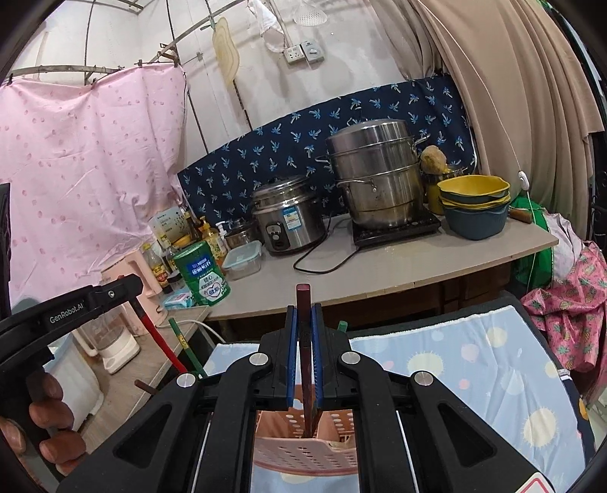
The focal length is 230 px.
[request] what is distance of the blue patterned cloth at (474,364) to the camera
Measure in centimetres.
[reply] The camera is separated from the blue patterned cloth at (474,364) by 26.8 centimetres.
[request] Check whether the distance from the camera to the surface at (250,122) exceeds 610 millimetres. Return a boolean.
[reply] True
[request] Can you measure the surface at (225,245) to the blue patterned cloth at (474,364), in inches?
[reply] Measured point to point, the surface at (225,245) and the blue patterned cloth at (474,364) are 40.4 inches apart.
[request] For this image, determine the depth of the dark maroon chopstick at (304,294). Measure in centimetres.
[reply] From the lens, the dark maroon chopstick at (304,294) is about 11.4 centimetres away.
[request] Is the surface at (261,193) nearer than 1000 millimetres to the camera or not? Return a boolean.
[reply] True
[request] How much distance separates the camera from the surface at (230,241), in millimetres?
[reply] The surface at (230,241) lies at roughly 1035 millimetres from the camera.
